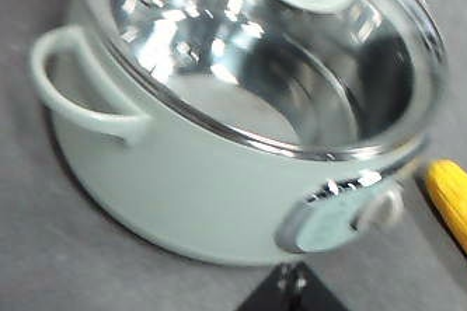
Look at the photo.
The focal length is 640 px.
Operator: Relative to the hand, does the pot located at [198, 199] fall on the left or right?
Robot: Left.
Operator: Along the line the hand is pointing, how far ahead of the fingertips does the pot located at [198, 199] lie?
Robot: 0.204m.
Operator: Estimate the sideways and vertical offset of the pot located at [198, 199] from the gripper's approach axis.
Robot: 0.051m left, 0.073m down.
